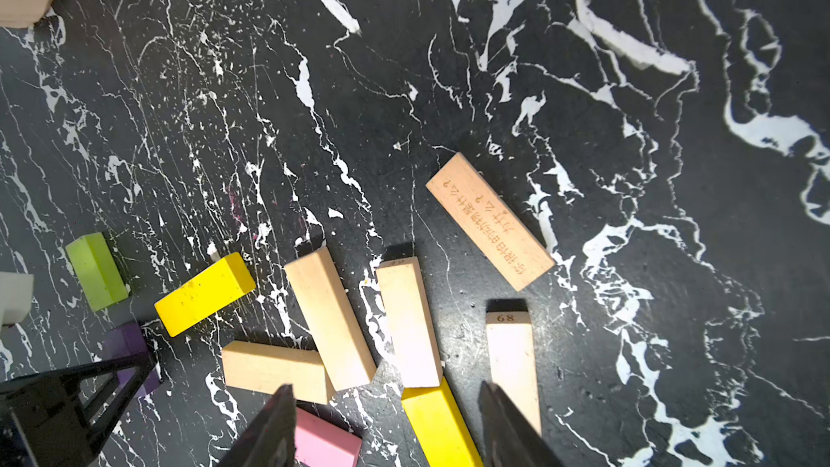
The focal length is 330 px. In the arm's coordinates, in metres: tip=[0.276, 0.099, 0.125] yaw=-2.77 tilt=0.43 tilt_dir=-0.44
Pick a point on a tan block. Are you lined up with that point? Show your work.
Tan block: pixel (399, 273)
Where the gripper would land: (448, 273)
Error right in the picture ~ -0.028 m
Error up in the picture ~ 0.002 m
Picture right, in the arm's axes = (cos(yaw), sin(yaw)) = (cos(-2.77), sin(-2.77)) = (-0.932, -0.363)
Picture up, in the arm's axes = (-sin(yaw), cos(yaw)) = (0.363, -0.932)
Move = error right * picture right + error up * picture up = -0.028 * (-0.932, -0.363) + 0.002 * (0.363, -0.932) = (0.027, 0.008) m
Target = tip + move = (0.276, 0.099) + (0.027, 0.008) = (0.303, 0.107) m
Length of the move = sqrt(0.027**2 + 0.008**2) = 0.028 m
Lined up (within 0.02 m)? 0.028 >= 0.02, so no
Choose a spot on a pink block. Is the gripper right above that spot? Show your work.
Pink block: pixel (328, 446)
Where the gripper would land: (448, 273)
Error right in the picture ~ -0.081 m
Error up in the picture ~ -0.126 m
Picture right, in the arm's axes = (cos(yaw), sin(yaw)) = (cos(-2.77), sin(-2.77)) = (-0.932, -0.363)
Picture up, in the arm's axes = (-sin(yaw), cos(yaw)) = (0.363, -0.932)
Move = error right * picture right + error up * picture up = -0.081 * (-0.932, -0.363) + (-0.126) * (0.363, -0.932) = (0.030, 0.147) m
Target = tip + move = (0.276, 0.099) + (0.030, 0.147) = (0.306, 0.246) m
Length of the move = sqrt(0.030**2 + 0.147**2) = 0.150 m
Lined up (within 0.02 m)? 0.150 >= 0.02, so no
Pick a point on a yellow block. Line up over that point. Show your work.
Yellow block: pixel (225, 281)
Where the gripper would land: (448, 273)
Error right in the picture ~ -0.160 m
Error up in the picture ~ -0.017 m
Picture right, in the arm's axes = (cos(yaw), sin(yaw)) = (cos(-2.77), sin(-2.77)) = (-0.932, -0.363)
Picture up, in the arm's axes = (-sin(yaw), cos(yaw)) = (0.363, -0.932)
Move = error right * picture right + error up * picture up = -0.160 * (-0.932, -0.363) + (-0.017) * (0.363, -0.932) = (0.143, 0.074) m
Target = tip + move = (0.276, 0.099) + (0.143, 0.074) = (0.419, 0.173) m
Length of the move = sqrt(0.143**2 + 0.074**2) = 0.161 m
Already lined up (within 0.02 m)? 0.161 >= 0.02, so no
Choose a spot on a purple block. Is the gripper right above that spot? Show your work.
Purple block: pixel (125, 341)
Where the gripper would land: (448, 273)
Error right in the picture ~ -0.274 m
Error up in the picture ~ -0.080 m
Picture right, in the arm's axes = (cos(yaw), sin(yaw)) = (cos(-2.77), sin(-2.77)) = (-0.932, -0.363)
Picture up, in the arm's axes = (-sin(yaw), cos(yaw)) = (0.363, -0.932)
Move = error right * picture right + error up * picture up = -0.274 * (-0.932, -0.363) + (-0.080) * (0.363, -0.932) = (0.226, 0.174) m
Target = tip + move = (0.276, 0.099) + (0.226, 0.174) = (0.502, 0.273) m
Length of the move = sqrt(0.226**2 + 0.174**2) = 0.285 m
Lined up (within 0.02 m)? 0.285 >= 0.02, so no
